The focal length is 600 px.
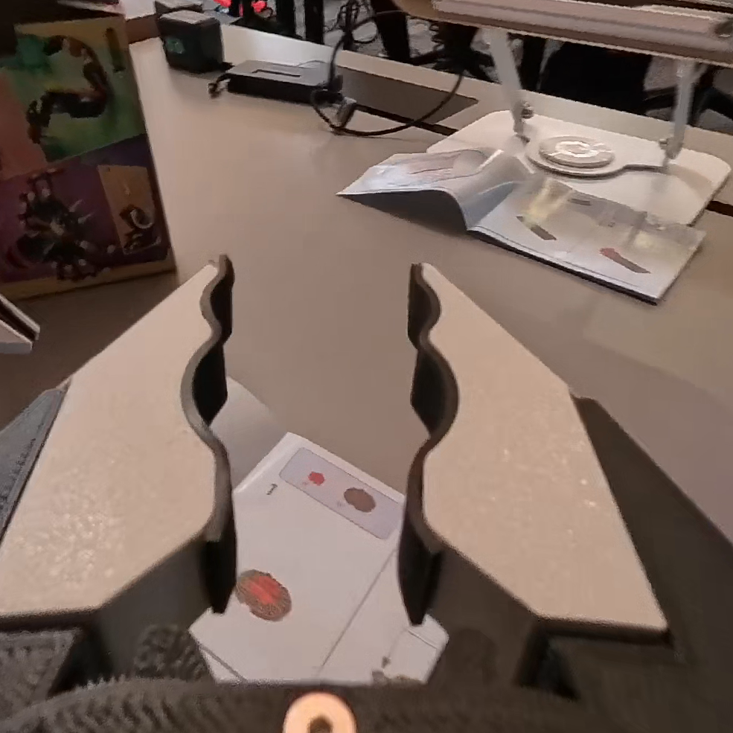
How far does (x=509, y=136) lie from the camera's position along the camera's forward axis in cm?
57.2

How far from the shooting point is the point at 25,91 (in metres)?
0.293

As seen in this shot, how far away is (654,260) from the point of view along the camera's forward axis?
41.8 cm

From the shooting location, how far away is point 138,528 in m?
0.071

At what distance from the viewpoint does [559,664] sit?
2.60 inches

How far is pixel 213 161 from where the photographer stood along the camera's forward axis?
525mm
